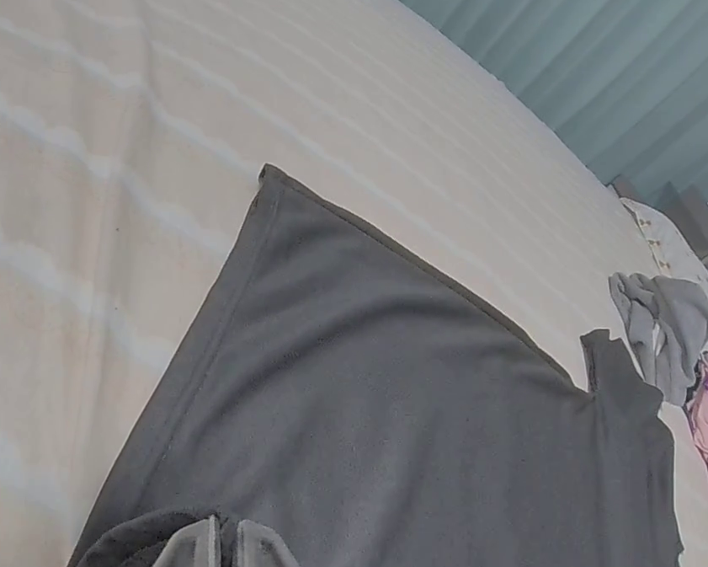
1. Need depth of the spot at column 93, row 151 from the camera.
209 millimeters
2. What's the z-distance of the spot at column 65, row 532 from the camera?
114 millimeters
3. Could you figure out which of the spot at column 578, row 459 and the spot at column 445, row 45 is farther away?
the spot at column 445, row 45
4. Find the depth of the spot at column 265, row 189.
277 millimeters
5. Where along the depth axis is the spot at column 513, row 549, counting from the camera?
239 millimeters
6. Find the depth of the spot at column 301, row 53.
457 millimeters
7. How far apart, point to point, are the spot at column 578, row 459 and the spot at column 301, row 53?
474 millimeters
